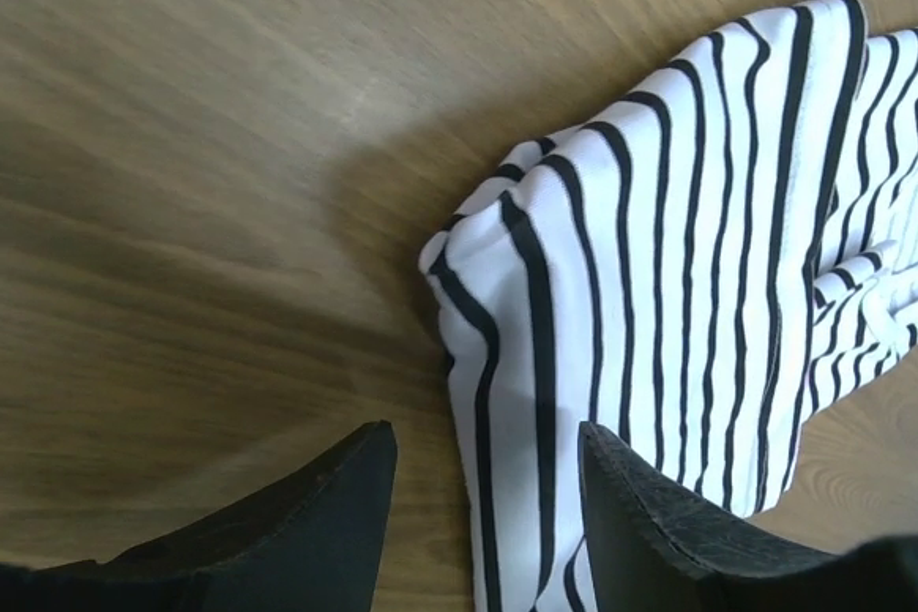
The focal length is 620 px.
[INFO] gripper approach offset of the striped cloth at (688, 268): 0.066m
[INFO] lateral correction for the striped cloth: 0.063m to the right
